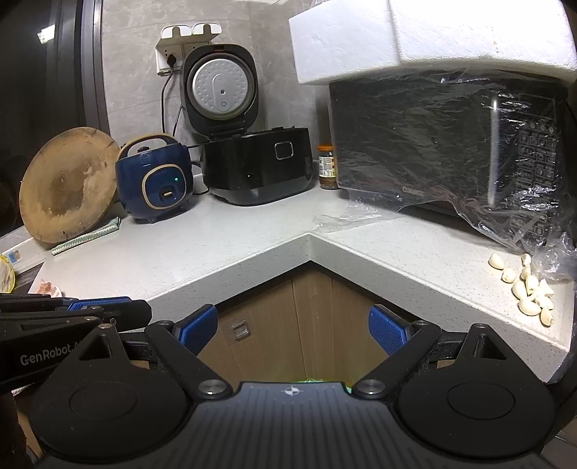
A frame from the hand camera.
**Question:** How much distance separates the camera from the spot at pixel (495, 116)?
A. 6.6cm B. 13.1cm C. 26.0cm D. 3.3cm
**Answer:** C

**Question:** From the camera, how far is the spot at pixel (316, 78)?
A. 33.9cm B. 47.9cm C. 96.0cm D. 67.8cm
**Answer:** B

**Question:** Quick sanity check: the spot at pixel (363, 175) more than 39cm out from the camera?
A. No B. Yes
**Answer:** B

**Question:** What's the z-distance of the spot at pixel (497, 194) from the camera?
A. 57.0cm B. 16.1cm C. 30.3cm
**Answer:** C

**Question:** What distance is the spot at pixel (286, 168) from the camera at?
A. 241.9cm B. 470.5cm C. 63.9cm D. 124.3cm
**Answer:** C

